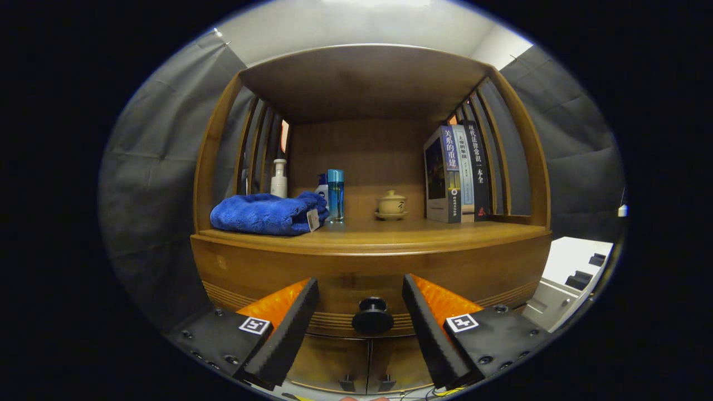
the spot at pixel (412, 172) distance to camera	55 cm
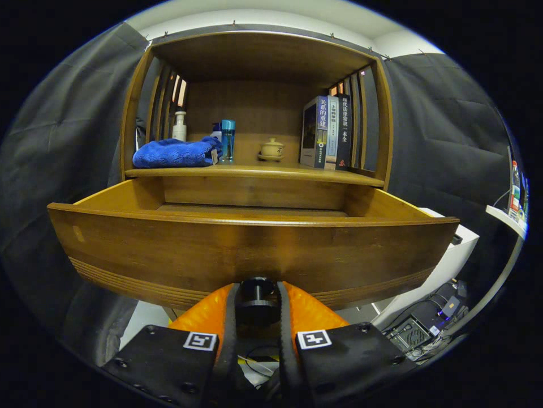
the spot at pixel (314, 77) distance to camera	49 cm
